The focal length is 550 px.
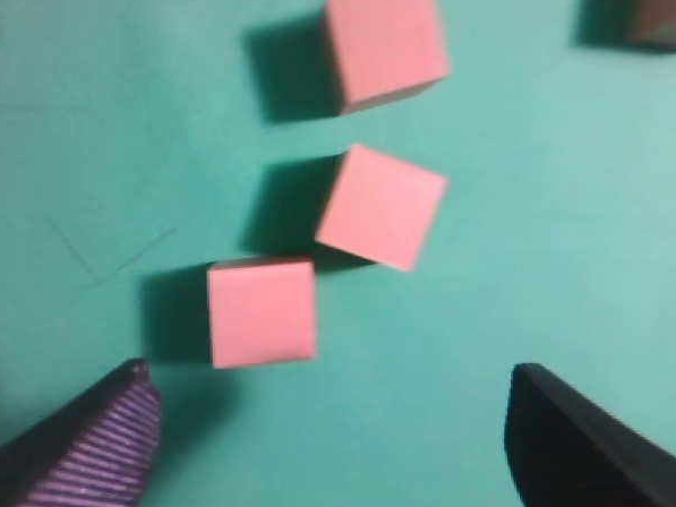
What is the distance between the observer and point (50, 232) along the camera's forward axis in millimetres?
182

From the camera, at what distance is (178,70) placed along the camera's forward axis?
0.18 meters

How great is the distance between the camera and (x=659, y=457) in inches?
3.25

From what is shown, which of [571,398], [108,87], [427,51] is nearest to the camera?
[571,398]

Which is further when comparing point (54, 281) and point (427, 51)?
point (54, 281)

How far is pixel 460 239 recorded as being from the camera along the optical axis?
0.20 m

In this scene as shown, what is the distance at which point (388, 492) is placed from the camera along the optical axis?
207mm

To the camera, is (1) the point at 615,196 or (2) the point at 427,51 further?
(1) the point at 615,196

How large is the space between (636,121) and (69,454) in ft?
0.66

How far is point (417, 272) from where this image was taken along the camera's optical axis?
0.647ft

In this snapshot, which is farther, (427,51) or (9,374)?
(9,374)

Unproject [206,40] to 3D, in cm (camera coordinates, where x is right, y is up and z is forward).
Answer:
(-4.3, 6.9, 17.9)

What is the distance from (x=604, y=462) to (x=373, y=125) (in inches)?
5.19

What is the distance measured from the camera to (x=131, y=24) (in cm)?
17.6

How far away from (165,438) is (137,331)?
3.9cm

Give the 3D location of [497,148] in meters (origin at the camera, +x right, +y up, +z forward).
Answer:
(0.056, 0.037, 0.194)

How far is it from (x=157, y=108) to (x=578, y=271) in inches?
6.18

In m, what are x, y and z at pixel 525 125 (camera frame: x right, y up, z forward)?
(0.066, 0.045, 0.194)

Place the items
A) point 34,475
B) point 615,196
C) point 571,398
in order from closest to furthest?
point 34,475
point 571,398
point 615,196

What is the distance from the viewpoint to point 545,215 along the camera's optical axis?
0.653ft

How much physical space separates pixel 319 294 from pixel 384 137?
2.32 inches

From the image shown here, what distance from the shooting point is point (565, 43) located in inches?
7.52
